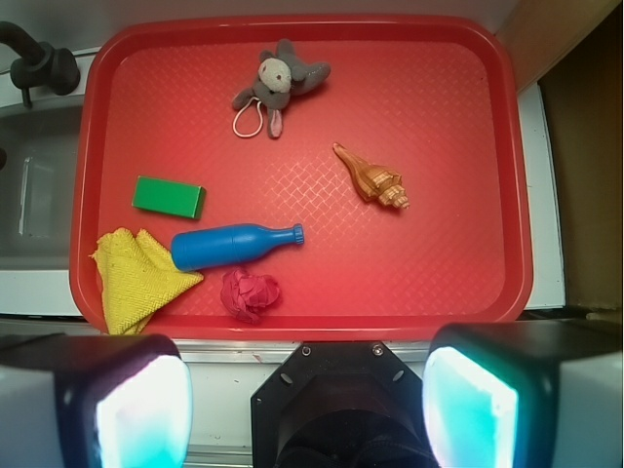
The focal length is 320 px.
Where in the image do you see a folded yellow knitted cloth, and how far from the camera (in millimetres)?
(136,278), 296 mm
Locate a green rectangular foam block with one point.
(169,198)
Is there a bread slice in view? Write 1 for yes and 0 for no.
0
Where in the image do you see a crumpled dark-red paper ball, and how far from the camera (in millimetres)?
(251,294), 279 mm
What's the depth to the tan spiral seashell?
It's 300 mm away.
